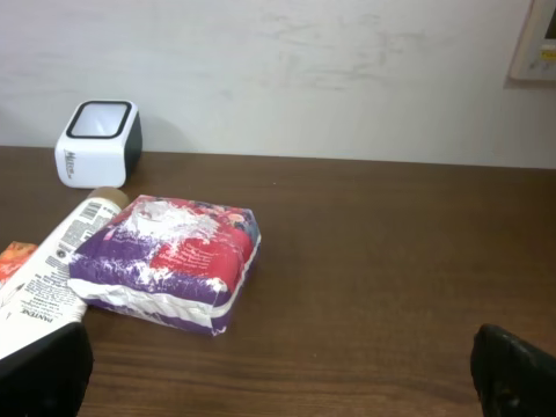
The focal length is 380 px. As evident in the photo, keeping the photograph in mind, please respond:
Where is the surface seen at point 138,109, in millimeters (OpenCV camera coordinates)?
(-222, -157, 594)

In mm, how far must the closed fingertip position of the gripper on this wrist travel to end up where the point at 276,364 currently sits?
203

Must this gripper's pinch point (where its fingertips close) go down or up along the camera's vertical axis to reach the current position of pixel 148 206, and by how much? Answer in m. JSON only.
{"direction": "up", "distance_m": 0.036}

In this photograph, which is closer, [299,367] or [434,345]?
[299,367]

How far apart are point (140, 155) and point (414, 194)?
0.43m

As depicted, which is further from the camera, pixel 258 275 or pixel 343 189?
pixel 343 189

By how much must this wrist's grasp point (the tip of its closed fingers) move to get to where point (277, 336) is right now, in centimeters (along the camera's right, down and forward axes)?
(0.0, 6.9, 20.9)

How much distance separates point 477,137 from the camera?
1.985ft

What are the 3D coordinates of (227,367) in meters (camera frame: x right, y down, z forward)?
(-0.037, 0.118, 0.278)

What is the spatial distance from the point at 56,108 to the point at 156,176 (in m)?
0.22

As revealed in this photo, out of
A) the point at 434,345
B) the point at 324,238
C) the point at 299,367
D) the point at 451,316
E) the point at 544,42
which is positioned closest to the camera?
the point at 299,367

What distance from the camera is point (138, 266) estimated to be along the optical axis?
0.28m

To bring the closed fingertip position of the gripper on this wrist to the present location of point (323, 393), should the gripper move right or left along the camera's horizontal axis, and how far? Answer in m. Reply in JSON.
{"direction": "right", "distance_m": 0.033}

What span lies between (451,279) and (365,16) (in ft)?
1.21

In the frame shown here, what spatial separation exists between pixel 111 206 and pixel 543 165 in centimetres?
66.7

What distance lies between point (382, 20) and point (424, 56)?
82mm

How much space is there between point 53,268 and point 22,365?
0.882 ft

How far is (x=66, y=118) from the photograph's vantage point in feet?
1.98

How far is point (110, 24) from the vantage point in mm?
530

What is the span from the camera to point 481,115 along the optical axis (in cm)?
58.7

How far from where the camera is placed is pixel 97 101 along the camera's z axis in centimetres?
54.5

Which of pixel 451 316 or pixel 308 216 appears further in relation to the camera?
pixel 308 216

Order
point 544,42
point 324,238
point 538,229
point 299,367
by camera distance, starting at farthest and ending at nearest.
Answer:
1. point 544,42
2. point 538,229
3. point 324,238
4. point 299,367

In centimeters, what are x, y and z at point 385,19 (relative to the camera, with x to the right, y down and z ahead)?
(14.9, -26.3, 52.0)

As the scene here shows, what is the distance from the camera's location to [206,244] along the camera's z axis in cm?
30.1

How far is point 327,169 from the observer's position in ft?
1.93

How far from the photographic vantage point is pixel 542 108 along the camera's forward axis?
57.8 centimetres
